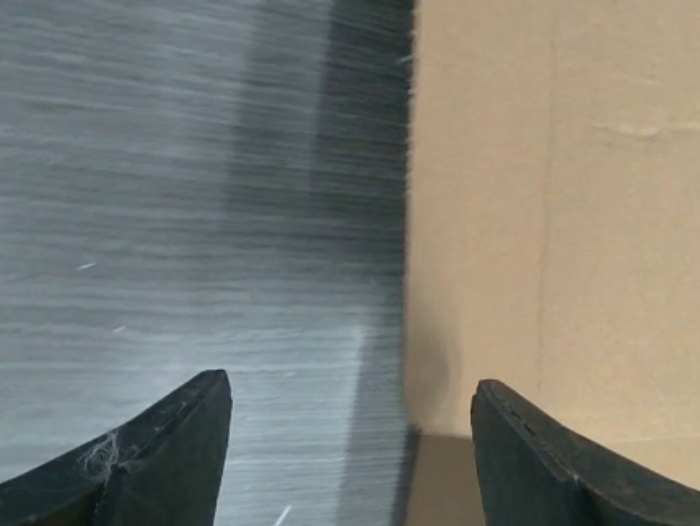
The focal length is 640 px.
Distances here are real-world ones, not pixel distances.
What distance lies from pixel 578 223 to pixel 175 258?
12.1 cm

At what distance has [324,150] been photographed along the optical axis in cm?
20.5

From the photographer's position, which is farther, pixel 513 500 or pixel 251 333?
pixel 251 333

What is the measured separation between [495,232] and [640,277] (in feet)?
0.189

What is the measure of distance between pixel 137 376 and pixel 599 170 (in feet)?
0.511

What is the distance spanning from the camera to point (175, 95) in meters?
0.187

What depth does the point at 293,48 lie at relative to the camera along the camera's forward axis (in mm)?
195

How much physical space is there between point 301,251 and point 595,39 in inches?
4.30

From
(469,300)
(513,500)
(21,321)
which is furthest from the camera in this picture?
(21,321)

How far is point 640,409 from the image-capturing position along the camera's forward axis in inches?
7.68

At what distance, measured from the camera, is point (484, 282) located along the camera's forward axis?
0.169 metres

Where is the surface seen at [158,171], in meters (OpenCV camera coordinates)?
(-0.056, -0.027, 0.190)

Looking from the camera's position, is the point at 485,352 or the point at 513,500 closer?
the point at 513,500

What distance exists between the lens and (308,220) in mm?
209

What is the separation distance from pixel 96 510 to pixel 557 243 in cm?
14.4

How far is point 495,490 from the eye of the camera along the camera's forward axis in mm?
120

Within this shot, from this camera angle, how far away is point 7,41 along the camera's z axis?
17.0 centimetres

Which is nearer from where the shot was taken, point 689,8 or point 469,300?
point 469,300

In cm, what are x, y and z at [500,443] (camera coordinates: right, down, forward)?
(2.8, 3.4, 11.7)

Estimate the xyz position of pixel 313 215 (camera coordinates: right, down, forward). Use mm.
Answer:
(-12, -15, 209)

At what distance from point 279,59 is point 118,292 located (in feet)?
0.280

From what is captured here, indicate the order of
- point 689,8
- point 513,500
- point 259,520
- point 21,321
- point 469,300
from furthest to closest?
point 259,520 > point 689,8 > point 21,321 > point 469,300 > point 513,500

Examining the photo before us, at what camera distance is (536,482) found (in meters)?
0.093
